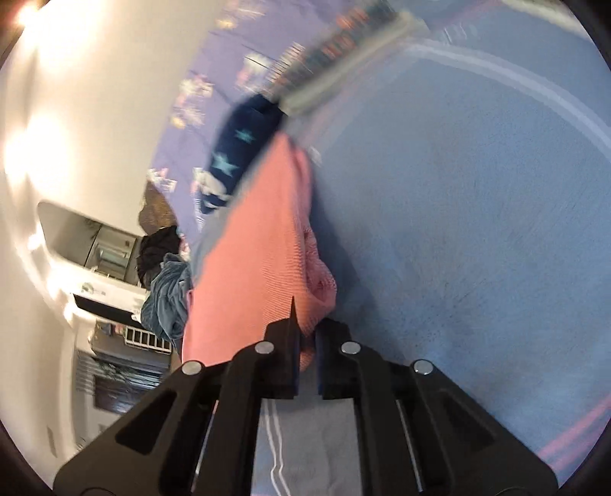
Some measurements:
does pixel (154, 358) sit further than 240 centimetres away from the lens Yes.
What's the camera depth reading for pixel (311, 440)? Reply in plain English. The depth is 12.1 centimetres.
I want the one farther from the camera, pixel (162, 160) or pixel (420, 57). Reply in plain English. Pixel (162, 160), it's more distant.
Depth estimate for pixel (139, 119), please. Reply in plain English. 102.5 centimetres or so.
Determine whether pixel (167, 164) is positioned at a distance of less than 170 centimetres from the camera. Yes.
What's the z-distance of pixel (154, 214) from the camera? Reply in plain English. I'd say 133.4 centimetres.
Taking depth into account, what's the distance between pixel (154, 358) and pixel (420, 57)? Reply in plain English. The distance is about 493.0 centimetres.
